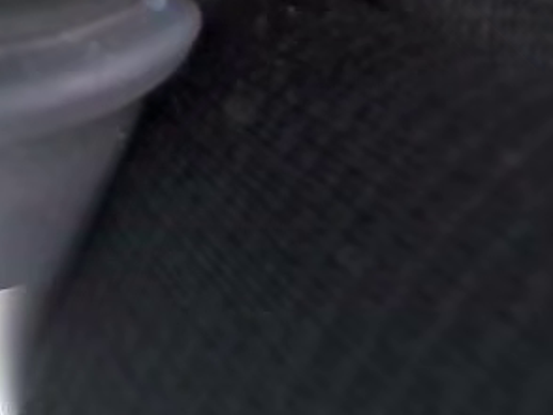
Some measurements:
Let me know the depth of the point at (68, 49). In inches, please. Use a full sentence.
The camera is separated from the point at (68, 49) by 2.4 inches.
Let me know the depth of the point at (390, 171). In inches, please. Use a full sentence.
The camera is separated from the point at (390, 171) by 2.5 inches.
Let me know the depth of the point at (459, 211). In inches, please. Use a full sentence.
The camera is separated from the point at (459, 211) by 2.5 inches.
Let me know the depth of the point at (316, 205). In inches, please. Use a full sentence.
The camera is separated from the point at (316, 205) by 2.6 inches.
Let me know the depth of the point at (514, 230). In inches, please. Use a full sentence.
The camera is separated from the point at (514, 230) by 2.4 inches.
Let me know the depth of the point at (520, 205). In inches, please. Use a full sentence.
The camera is separated from the point at (520, 205) by 2.4 inches.
